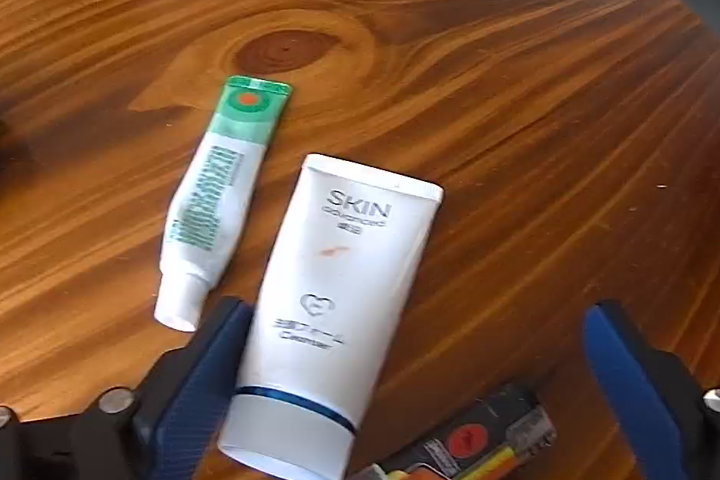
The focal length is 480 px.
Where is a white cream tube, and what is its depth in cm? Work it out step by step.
Pixel: (354, 230)
Opposite edges: (258, 296), (389, 341)
Size in the image = sqrt((389 - 258)^2 + (341 - 296)^2) = 139 px
Actual size ≈ 3.2 cm
Depth = focal length * actual size / size in the image = 480 * 3.2 / 139 = 11.1 cm
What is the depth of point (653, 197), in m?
0.191
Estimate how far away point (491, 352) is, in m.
0.133
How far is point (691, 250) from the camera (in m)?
0.178
